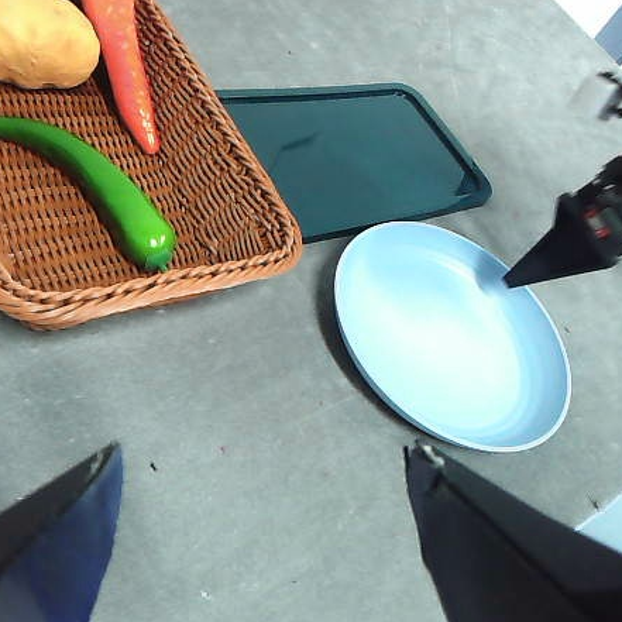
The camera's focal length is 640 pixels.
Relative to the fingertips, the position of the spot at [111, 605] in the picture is lower.
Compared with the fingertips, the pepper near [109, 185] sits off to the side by 9.8 cm to the left.
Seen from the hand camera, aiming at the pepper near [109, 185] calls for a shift up.
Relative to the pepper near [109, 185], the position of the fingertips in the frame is lower.
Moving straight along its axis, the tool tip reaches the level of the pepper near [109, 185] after 28.8 cm.
